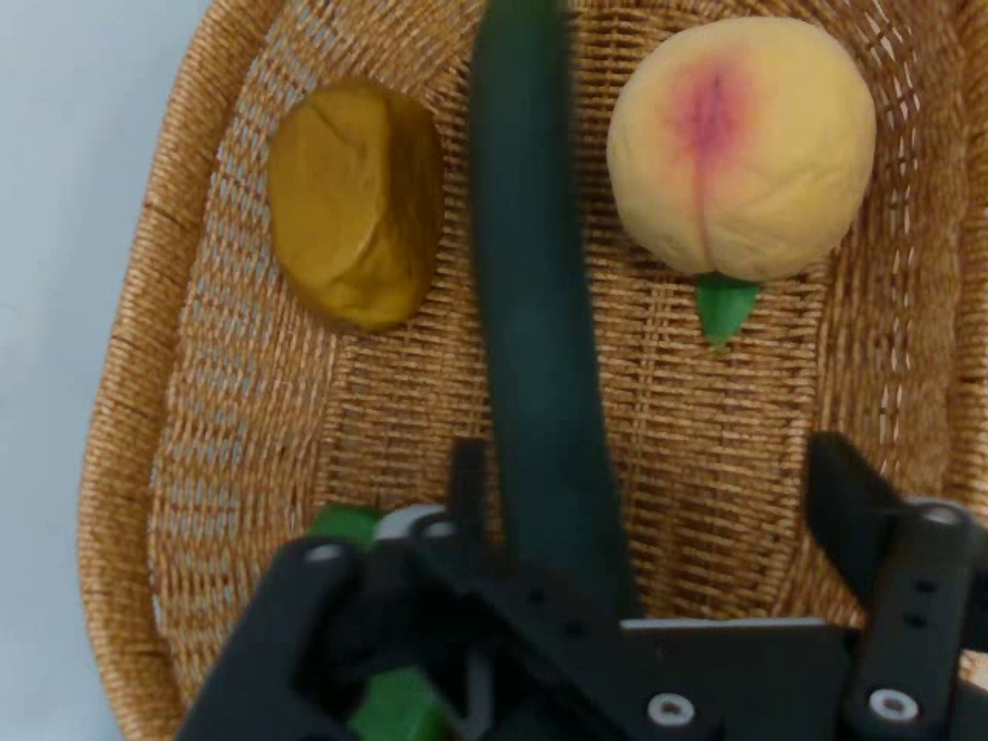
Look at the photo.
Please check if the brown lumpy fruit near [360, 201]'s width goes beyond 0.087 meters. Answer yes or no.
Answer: No.
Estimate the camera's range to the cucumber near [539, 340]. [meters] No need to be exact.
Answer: 0.26 meters.
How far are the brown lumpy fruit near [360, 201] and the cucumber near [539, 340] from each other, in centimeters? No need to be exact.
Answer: Approximately 9 centimeters.
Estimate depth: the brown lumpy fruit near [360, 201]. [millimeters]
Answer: 312 millimeters, roughly.
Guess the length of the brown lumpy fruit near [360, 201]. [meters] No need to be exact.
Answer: 0.09 meters.
